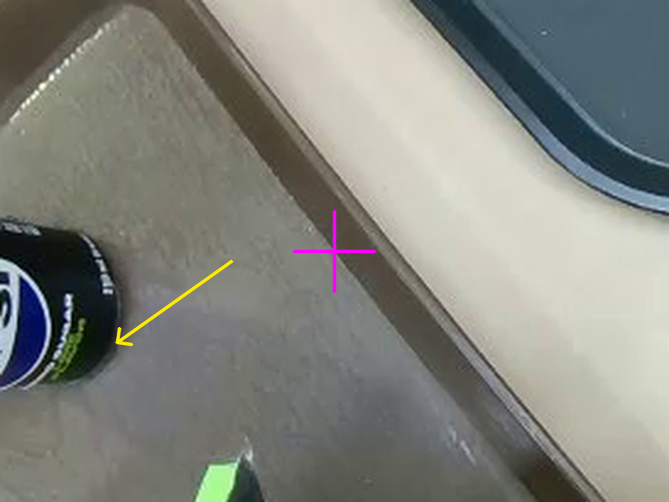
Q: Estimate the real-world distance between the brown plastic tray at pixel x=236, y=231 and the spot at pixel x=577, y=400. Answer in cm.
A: 11.0 cm
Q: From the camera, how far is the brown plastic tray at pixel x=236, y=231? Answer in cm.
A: 26.4 cm
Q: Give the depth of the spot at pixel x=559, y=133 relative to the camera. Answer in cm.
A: 23.8 cm
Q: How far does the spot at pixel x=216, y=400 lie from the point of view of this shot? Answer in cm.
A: 26.3 cm
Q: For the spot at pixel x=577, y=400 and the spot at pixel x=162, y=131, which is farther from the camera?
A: the spot at pixel x=162, y=131
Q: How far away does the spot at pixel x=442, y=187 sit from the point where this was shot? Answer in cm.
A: 25.0 cm
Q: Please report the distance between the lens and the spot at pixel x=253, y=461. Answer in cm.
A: 25.9 cm
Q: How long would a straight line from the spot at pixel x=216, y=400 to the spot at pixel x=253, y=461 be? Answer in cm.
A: 2.1 cm
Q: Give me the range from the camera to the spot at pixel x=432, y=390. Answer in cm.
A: 24.4 cm
